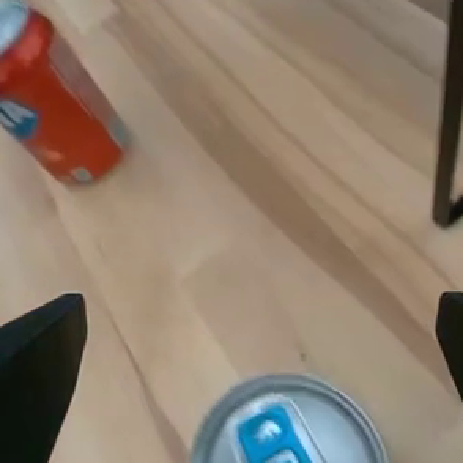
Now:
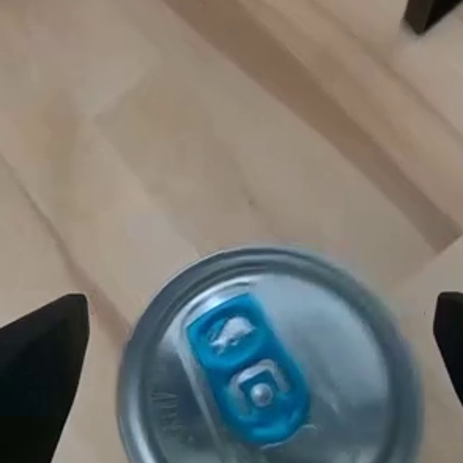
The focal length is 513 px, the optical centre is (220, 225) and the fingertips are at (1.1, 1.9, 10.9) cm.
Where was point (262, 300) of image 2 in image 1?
[290, 411]
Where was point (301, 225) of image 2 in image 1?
[342, 379]
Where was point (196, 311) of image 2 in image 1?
[246, 414]
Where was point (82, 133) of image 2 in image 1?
[170, 291]
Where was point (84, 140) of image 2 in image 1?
[170, 297]
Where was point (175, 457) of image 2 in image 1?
out of view
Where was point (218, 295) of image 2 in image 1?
[261, 405]
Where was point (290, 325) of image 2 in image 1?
[308, 430]
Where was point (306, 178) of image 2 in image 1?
[350, 340]
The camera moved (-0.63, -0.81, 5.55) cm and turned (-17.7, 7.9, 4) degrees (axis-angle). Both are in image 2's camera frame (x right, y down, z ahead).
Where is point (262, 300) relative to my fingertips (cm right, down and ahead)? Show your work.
Match in image 1: (290, 411)
Lens distortion: small
Corrected for the turn = (290, 411) rotated by (17.7, -7.9, -4) degrees = (223, 241)
Disparity in y = 241 - 300 = -59 px
Pixels from centre = 241 - 225 = 16 px
Depth = (focal length × move down - pixels from centre × move ahead) / disparity = (513 × (-0.81) - 16 × 5.55) / (-59) = (-415.53 - 88.8) / (-59) = -504.33 / (-59) = 8.5 cm
Right of the camera = (x - centre x) × depth / focal length = (262 - 220) × 8.5 / 513 = 0.7 cm
Down from the camera = (y - centre y) × depth / focal length = (300 - 225) × 8.5 / 513 = 1.2 cm
Offset = (right, down, depth) - fingertips = (0.7, 1.2, 8.5) - (1.1, 1.9, 10.9) = (-0.4, -0.7, -2.4) cm
Is that point where the fingertips would close? maybe
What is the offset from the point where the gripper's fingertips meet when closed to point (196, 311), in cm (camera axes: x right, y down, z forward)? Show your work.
Match in image 1: (246, 414)
Lens distortion: small
Corrected for the turn = (246, 414) rotated by (17.7, -7.9, -4) degrees = (182, 248)
Disparity in y = 248 - 311 = -63 px
Pixels from centre = 248 - 225 = 23 px
Depth = (focal length × move down - pixels from centre × move ahead) / disparity = (513 × (-0.81) - 23 × 5.55) / (-63) = (-415.53 - 127.65) / (-63) = -543.18 / (-63) = 8.6 cm
Right of the camera = (x - centre x) × depth / focal length = (196 - 220) × 8.6 / 513 = -0.4 cm
Down from the camera = (y - centre y) × depth / focal length = (311 - 225) × 8.6 / 513 = 1.4 cm
Offset = (right, down, depth) - fingertips = (-0.4, 1.4, 8.6) - (1.1, 1.9, 10.9) = (-1.5, -0.5, -2.3) cm
Is that point where the fingertips would close? maybe
